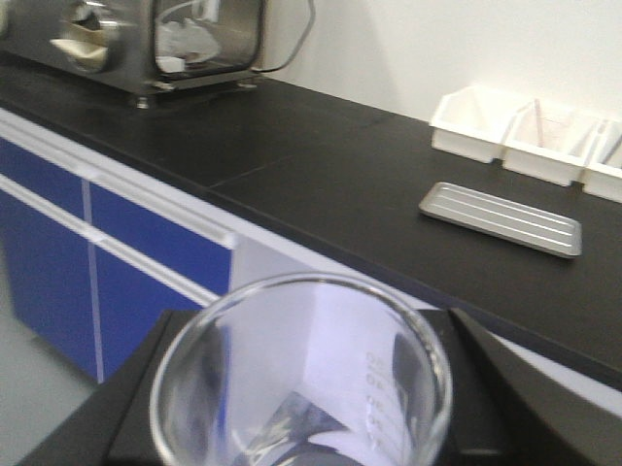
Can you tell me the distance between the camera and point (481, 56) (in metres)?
1.188

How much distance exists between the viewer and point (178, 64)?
1110 mm

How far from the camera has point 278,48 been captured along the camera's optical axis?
4.872 ft

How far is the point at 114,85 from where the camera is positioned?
1.083 metres

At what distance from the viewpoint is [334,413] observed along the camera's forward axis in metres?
0.117

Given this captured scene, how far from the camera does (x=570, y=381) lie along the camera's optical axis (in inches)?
20.98

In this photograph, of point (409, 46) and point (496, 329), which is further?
point (409, 46)

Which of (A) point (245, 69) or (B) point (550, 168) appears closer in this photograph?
(B) point (550, 168)

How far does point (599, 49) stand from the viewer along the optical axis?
1.050 m

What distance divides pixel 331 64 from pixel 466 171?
2.014 feet

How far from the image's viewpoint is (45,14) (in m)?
1.097

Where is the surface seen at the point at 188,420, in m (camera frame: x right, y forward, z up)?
(-0.023, 0.093, -0.039)

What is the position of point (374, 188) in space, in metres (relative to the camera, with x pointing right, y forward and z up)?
(0.113, 0.842, 0.051)

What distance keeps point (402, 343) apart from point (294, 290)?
0.092ft

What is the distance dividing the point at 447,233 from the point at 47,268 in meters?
0.957

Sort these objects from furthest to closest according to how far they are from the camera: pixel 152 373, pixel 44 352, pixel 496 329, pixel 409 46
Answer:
pixel 44 352 → pixel 409 46 → pixel 496 329 → pixel 152 373

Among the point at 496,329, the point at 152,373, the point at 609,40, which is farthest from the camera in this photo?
the point at 609,40

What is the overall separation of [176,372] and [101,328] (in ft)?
3.736

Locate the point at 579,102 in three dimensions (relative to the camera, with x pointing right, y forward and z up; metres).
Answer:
(0.616, 1.105, 0.265)

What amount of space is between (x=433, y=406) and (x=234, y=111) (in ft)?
3.753

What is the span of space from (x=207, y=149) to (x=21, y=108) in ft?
1.347

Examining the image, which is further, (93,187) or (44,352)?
(44,352)

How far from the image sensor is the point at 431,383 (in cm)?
9.3
